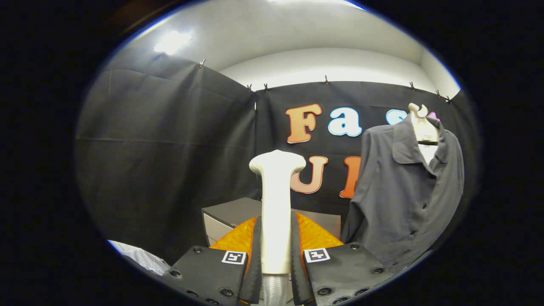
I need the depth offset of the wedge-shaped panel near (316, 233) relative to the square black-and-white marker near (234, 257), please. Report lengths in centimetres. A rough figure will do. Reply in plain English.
It's 4 cm farther away.
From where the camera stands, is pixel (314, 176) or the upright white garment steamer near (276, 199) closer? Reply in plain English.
The upright white garment steamer near (276, 199), by the look of it.
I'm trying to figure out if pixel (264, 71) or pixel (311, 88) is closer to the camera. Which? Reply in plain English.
That would be pixel (311, 88).
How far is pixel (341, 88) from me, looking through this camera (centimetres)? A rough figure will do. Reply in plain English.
I'd say 91 cm.
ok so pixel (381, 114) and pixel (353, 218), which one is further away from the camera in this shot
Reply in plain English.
It's pixel (381, 114).
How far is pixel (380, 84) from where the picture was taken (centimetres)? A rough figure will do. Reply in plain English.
74 cm, roughly.
